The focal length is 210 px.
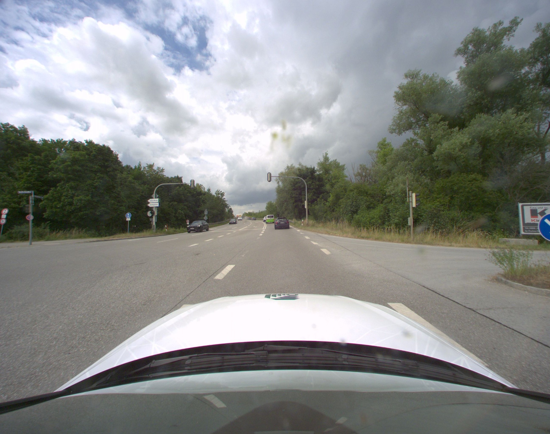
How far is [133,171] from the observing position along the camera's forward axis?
41.3 m

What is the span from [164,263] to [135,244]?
9.18m

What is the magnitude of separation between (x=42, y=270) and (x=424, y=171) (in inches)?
1263

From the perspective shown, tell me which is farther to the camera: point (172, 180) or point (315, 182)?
point (172, 180)

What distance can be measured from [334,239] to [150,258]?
32.3 feet

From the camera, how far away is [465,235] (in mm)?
13277

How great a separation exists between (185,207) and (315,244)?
156 feet

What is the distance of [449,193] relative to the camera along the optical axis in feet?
58.1

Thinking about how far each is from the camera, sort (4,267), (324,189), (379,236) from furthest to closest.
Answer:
1. (324,189)
2. (379,236)
3. (4,267)

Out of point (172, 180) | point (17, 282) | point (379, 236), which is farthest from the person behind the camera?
point (172, 180)

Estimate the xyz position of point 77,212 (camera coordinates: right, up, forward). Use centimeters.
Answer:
(-2212, 32, 2262)

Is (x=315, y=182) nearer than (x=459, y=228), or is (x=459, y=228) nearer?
(x=459, y=228)

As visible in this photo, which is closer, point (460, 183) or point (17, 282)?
point (17, 282)

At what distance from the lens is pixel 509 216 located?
13.4m

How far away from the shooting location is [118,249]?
11.4 metres

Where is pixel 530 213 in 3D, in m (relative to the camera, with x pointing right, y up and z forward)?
(14.19, 0.14, 11.61)

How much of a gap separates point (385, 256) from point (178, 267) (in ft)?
23.6

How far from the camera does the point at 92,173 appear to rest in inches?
946

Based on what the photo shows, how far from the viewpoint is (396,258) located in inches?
291

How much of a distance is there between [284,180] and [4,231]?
126ft

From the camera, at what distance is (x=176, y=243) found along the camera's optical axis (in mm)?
13435

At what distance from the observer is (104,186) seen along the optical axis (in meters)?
24.6

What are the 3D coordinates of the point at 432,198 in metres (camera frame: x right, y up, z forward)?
(13.86, 1.57, 18.53)
